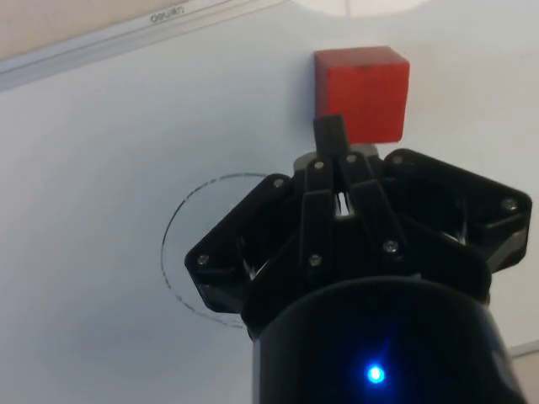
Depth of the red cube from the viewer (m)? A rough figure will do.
The depth is 0.30 metres.
